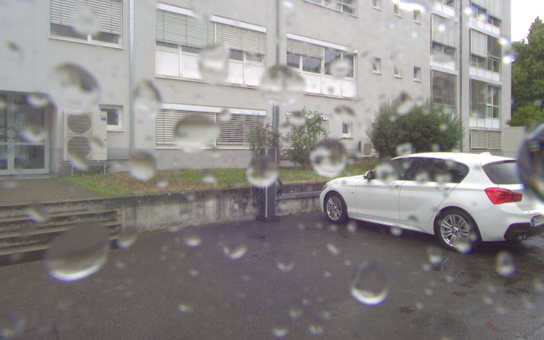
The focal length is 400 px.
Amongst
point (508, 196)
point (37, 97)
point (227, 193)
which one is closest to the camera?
point (508, 196)

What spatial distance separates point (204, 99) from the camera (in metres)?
13.7

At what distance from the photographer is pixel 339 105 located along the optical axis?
57.4ft

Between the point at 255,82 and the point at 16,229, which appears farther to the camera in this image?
the point at 255,82

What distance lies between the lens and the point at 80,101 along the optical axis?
37.8 feet

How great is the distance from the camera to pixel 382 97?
1920cm

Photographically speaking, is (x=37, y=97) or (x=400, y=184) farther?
(x=37, y=97)

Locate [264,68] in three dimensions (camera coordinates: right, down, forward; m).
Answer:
(-0.27, -3.79, 15.27)

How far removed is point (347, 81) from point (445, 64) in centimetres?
836

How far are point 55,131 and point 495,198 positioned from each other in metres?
11.4

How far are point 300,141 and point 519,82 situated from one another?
29.0 metres

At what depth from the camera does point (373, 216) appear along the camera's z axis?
714 cm

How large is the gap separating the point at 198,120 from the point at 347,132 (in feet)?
24.9

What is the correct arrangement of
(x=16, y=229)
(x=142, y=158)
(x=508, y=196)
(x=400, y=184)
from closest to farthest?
1. (x=508, y=196)
2. (x=16, y=229)
3. (x=400, y=184)
4. (x=142, y=158)

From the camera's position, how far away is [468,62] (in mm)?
23852

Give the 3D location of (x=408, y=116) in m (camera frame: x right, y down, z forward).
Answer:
(4.83, -1.80, 13.66)

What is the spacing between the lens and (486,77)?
25.5 m

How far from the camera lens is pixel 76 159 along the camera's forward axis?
36.2ft

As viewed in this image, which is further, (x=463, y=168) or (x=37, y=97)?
(x=37, y=97)

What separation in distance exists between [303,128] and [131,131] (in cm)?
561

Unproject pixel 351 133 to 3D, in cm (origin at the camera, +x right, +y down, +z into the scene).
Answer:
(372, -163, 1812)

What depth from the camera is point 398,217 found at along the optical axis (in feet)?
21.9

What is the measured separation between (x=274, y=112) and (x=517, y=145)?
9917mm
